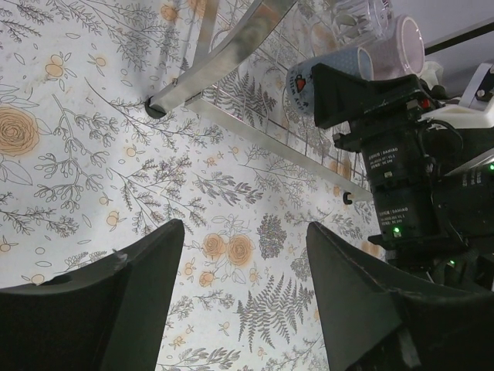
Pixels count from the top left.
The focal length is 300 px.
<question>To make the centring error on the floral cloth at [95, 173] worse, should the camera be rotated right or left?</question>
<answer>Right.</answer>
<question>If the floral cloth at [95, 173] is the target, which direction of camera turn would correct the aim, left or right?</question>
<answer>Left.</answer>
